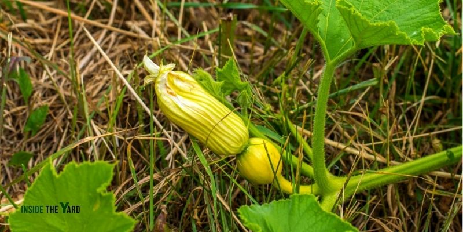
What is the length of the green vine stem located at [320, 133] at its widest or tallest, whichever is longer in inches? About 3.7 in, I think.
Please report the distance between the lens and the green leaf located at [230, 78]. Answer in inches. It's roughly 25.2 in from the lens.
